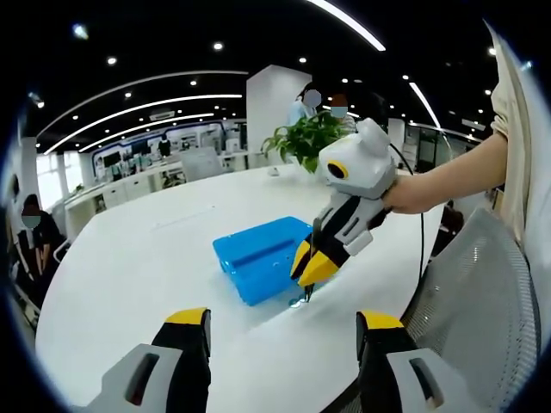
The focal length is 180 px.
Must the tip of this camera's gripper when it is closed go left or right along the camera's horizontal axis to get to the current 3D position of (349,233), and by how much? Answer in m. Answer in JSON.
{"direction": "right", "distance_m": 0.064}

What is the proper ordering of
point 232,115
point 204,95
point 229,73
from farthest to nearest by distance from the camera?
point 232,115 > point 204,95 > point 229,73

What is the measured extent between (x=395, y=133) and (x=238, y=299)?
5.74 metres

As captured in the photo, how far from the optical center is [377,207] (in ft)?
0.59

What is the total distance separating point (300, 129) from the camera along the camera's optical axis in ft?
2.26

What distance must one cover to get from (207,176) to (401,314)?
1.74m

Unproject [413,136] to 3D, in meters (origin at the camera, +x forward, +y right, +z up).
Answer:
(3.826, 3.638, 2.494)

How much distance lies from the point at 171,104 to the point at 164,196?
460.1cm

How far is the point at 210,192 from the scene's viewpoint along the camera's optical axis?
0.75m

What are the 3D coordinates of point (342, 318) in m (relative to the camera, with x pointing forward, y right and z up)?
(0.209, 0.074, -0.125)

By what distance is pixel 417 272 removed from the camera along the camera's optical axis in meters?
0.27

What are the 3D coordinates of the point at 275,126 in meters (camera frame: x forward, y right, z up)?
(2.580, -0.176, 1.540)

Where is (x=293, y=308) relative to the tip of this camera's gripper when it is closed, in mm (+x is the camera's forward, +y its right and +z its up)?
(114, 6, -57)

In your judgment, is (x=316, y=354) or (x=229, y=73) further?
(x=229, y=73)

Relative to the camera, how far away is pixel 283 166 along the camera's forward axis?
4.227 ft

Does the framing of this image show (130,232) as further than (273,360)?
Yes

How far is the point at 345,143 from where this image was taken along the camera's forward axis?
17.4 centimetres

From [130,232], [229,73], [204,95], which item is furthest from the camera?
[204,95]

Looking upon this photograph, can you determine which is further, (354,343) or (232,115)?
(232,115)

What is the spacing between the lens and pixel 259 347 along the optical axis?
17.5 centimetres

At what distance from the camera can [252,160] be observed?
3.12m

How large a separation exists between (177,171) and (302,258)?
4.29 meters

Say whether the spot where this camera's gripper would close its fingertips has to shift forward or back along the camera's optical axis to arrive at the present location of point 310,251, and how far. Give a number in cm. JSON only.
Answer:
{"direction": "forward", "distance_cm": 9.7}

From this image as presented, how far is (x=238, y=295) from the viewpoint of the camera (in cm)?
25.1

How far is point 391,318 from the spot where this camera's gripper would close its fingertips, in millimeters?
67

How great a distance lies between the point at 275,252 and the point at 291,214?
18.8 cm

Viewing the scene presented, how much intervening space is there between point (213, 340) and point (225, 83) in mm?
4481
